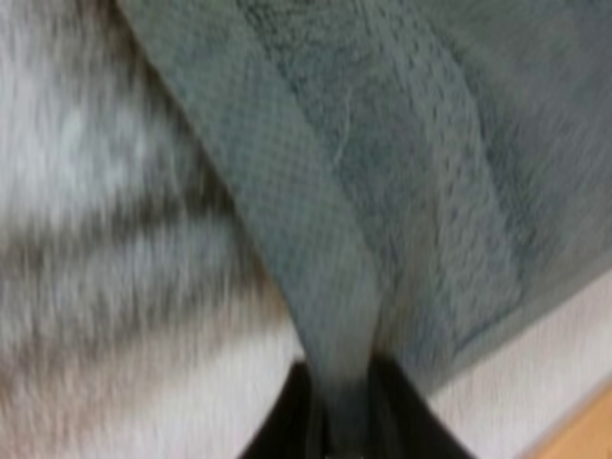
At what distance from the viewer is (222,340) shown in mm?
146

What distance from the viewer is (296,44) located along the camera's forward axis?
0.103 meters

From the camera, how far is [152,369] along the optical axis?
137 millimetres

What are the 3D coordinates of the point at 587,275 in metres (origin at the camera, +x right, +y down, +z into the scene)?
(0.083, 0.011, 0.181)

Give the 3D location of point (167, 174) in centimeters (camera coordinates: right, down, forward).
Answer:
(-3.3, -1.4, 12.7)

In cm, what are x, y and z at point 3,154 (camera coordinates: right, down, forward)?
(-5.8, -1.6, 10.8)

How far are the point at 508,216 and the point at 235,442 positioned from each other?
0.093 metres

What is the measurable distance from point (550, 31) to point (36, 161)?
0.118 meters

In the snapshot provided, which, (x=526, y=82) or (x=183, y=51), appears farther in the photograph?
(x=526, y=82)

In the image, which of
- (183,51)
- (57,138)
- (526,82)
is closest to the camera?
(183,51)

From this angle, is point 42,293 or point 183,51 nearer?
point 183,51

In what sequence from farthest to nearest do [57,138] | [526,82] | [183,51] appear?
[526,82], [57,138], [183,51]

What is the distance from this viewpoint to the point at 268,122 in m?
0.101

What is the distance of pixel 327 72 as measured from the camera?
10.8cm

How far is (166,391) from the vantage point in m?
0.141

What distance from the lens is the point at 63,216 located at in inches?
4.61

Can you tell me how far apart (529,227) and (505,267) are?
0.013 m

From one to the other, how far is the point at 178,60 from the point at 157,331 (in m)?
0.067

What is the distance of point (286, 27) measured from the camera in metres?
0.102

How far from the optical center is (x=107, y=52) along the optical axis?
114 millimetres

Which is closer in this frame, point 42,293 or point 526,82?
point 42,293

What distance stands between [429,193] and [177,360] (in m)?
0.071

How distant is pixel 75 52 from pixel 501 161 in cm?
9.7
